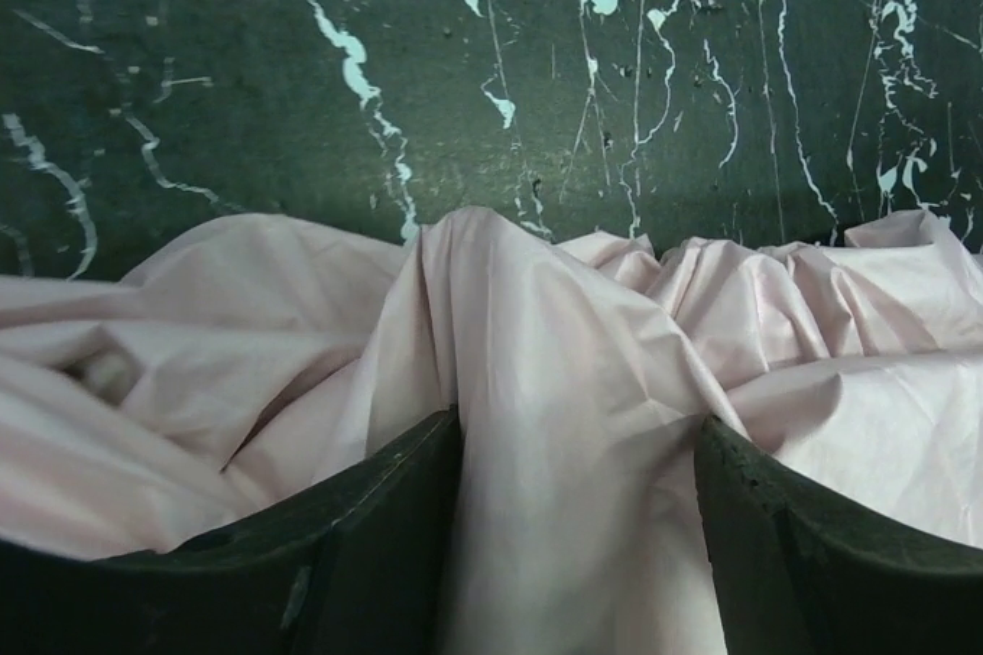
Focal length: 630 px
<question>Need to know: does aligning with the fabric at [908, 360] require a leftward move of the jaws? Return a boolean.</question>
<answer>False</answer>
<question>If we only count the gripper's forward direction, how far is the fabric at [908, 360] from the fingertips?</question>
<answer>13 mm</answer>
